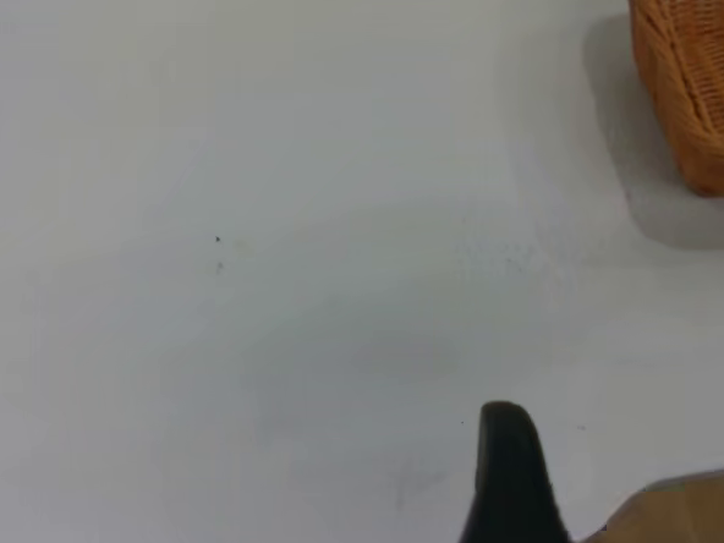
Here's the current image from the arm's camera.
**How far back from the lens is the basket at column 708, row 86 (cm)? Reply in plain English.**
The distance between the camera and the basket at column 708, row 86 comes out to 52 cm.

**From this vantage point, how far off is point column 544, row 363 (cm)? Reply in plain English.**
The distance from the camera to point column 544, row 363 is 45 cm.

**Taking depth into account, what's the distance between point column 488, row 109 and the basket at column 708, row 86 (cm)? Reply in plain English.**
The actual distance between point column 488, row 109 and the basket at column 708, row 86 is close to 15 cm.

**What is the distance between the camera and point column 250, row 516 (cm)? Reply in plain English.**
The camera is separated from point column 250, row 516 by 42 cm.

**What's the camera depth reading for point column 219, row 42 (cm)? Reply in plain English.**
Looking through the camera, point column 219, row 42 is about 59 cm away.

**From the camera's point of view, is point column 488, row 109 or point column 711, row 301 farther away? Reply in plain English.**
Of point column 711, row 301 and point column 488, row 109, the one farther from the camera is point column 488, row 109.

